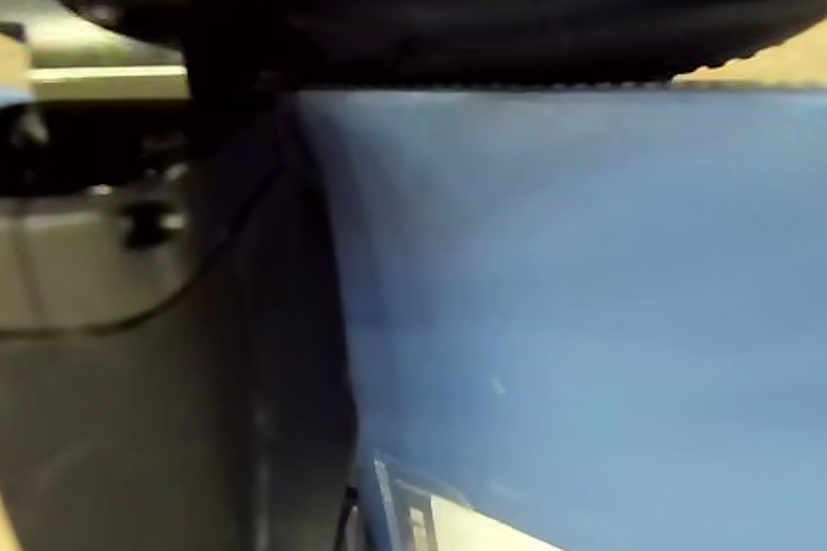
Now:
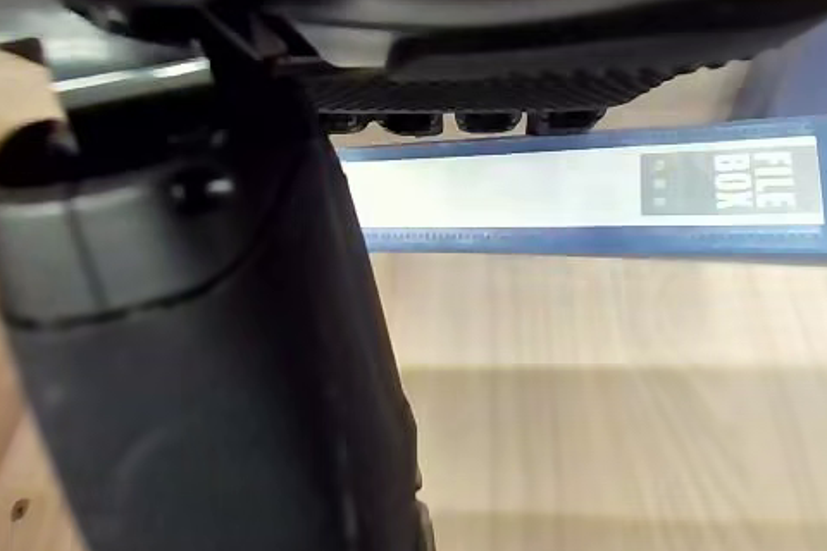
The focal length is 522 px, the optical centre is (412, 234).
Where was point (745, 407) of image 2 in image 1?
out of view
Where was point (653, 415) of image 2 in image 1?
out of view
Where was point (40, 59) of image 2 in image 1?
on the gripper
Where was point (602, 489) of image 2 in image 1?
out of view
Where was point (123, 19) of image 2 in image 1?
on the gripper
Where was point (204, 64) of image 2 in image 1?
moved
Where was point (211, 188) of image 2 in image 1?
on the gripper
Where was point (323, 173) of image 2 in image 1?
on the gripper
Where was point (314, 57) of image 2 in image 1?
on the gripper
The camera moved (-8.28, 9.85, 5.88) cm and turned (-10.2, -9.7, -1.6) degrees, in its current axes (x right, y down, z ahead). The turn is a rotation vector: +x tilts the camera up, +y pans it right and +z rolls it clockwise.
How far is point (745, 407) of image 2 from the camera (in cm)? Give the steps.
Same point in image 1: out of view, so can't triangulate
Depth ≈ 26.4 cm
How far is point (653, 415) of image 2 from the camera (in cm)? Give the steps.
Same point in image 1: out of view, so can't triangulate
Depth ≈ 27.3 cm
